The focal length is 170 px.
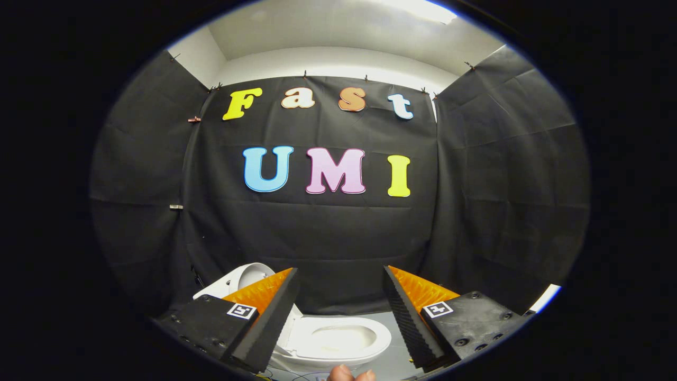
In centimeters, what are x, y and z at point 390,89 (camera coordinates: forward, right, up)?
(110.7, 38.0, 100.9)

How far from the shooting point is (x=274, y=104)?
3.251 feet

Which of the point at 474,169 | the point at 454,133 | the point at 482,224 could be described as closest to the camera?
the point at 482,224

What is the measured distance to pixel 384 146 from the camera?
1.07 metres

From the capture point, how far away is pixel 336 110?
104.1 cm

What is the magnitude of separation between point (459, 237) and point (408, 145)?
775 mm

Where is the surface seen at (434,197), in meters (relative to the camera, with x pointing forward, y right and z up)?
(1.104, 0.643, -0.001)

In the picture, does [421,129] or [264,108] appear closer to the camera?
[264,108]

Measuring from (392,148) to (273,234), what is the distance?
96.4cm

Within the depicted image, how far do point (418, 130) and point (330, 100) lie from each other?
68.6 centimetres

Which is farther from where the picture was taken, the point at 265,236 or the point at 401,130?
the point at 401,130

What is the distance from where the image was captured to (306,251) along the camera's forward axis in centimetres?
94.4

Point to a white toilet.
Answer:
(338,338)

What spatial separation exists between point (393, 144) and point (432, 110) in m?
0.59

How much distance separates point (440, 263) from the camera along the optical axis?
3.167ft

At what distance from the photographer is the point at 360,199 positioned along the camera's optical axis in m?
1.01

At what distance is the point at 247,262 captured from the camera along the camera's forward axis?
2.934 feet

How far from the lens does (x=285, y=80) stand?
1016mm
